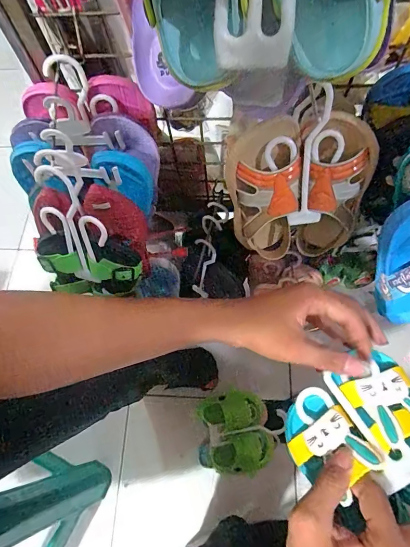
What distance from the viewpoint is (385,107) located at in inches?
16.98

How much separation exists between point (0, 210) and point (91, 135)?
39.76 inches

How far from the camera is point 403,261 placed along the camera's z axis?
391 millimetres

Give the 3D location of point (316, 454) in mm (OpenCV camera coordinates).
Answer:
(100, 162, 310)

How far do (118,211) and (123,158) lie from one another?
2.59 inches

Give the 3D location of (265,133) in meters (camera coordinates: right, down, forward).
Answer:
(0.065, -0.149, 0.369)

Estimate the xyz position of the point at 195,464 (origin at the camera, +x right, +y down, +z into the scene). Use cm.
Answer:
(-2.2, 43.1, 78.2)

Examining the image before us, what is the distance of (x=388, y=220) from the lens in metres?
0.364

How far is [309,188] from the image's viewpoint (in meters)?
0.405

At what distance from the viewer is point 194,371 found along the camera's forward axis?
2.814ft

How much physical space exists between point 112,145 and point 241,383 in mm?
621

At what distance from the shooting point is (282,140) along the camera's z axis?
1.260 feet

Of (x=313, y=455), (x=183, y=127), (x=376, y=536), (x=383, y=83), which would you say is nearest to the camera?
(x=376, y=536)

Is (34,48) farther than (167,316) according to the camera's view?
Yes

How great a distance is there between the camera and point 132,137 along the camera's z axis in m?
0.438

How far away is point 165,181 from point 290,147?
1.056 ft

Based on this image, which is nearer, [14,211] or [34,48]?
[34,48]

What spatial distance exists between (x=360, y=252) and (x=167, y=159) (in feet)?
1.321

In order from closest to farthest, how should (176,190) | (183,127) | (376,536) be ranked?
(376,536), (183,127), (176,190)

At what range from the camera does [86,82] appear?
431 millimetres

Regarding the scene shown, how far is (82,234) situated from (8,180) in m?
1.020

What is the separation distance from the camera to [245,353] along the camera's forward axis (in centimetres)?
85.9
